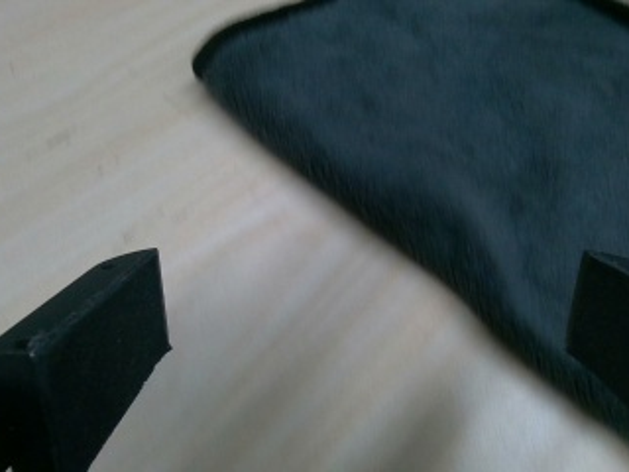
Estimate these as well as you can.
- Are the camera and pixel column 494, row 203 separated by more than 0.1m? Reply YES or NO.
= YES
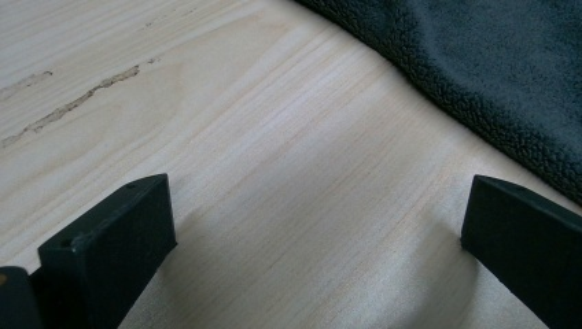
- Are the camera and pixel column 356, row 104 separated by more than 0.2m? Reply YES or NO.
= NO
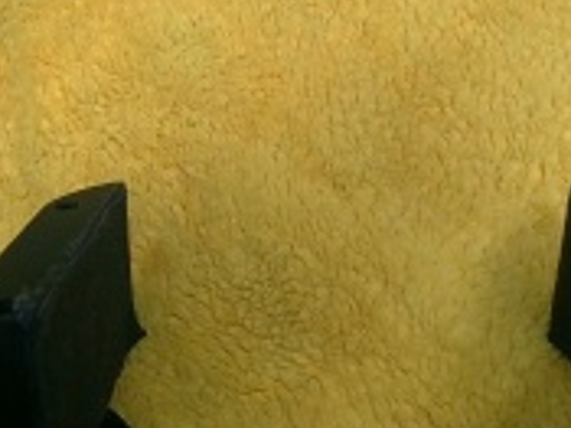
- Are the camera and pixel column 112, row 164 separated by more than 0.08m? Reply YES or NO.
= YES
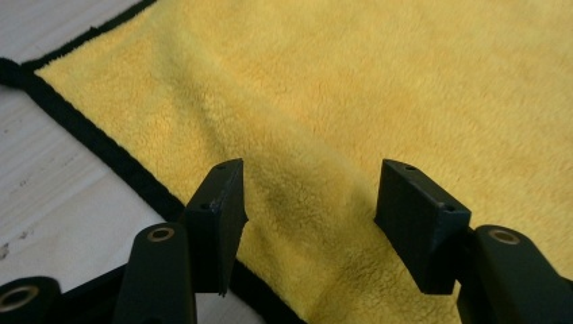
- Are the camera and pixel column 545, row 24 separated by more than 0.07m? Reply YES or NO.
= YES
